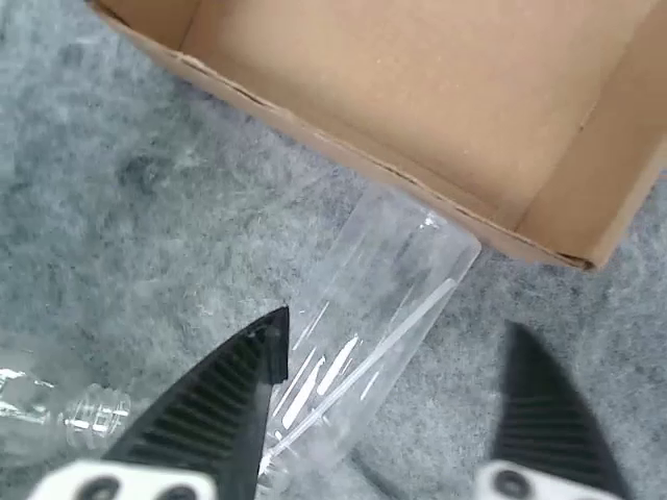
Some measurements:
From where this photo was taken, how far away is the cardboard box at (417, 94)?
18.6 cm
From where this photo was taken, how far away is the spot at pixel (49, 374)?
18.4 cm
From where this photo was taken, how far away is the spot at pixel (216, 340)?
18.7 cm
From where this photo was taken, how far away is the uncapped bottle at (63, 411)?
18.4 cm
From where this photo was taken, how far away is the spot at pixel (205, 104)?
18.4 cm
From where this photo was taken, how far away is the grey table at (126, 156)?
18.3 cm
